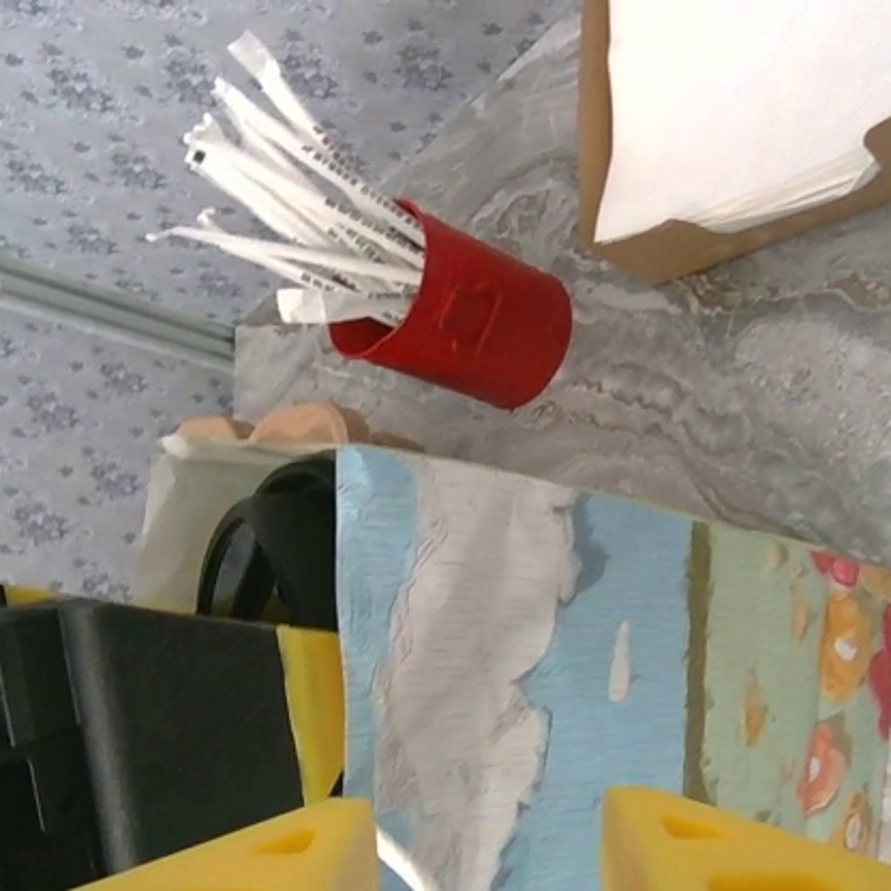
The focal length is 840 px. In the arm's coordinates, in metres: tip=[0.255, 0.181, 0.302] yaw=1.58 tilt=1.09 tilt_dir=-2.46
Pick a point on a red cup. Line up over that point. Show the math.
Red cup: pixel (482, 333)
Spot straight below the gripper: right of the picture
Offset right in the picture ≈ -0.238 m
Offset up in the picture ≈ 0.250 m
Picture right, in the arm's axes = (cos(yaw), sin(yaw)) = (cos(1.58), sin(1.58)) = (-0.009, 1.000)
Picture up, in the arm's axes = (-sin(yaw), cos(yaw)) = (-1.000, -0.009)
Move = offset right · picture right + offset up · picture up = -0.238 · (-0.009, 1.000) + 0.250 · (-1.000, -0.009) = (-0.248, -0.240) m
Target = tip + move = (0.255, 0.181) + (-0.248, -0.240) = (0.007, -0.059) m
Distance to move = √((-0.248)² + (-0.240)²) = 0.345 m
Already lined up (within 0.02 m)? 0.345 ≥ 0.02, so no
